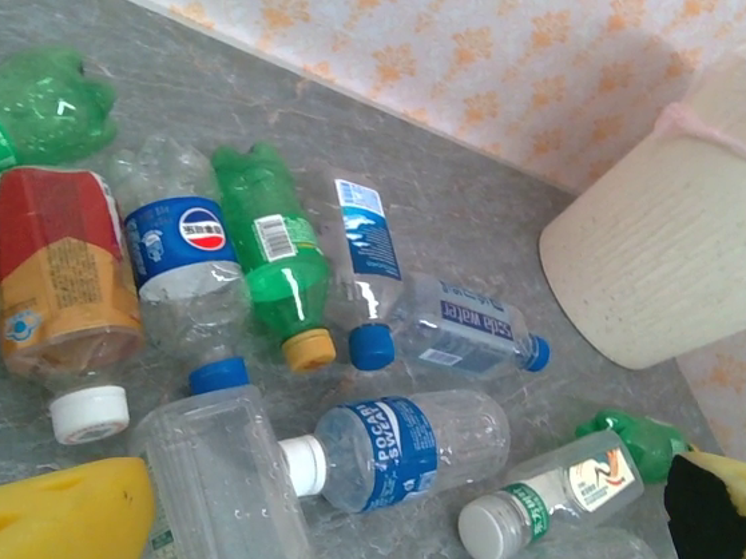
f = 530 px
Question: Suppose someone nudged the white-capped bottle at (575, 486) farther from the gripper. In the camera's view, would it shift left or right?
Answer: right

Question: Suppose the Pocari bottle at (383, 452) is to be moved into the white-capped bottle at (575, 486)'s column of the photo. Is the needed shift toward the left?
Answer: no

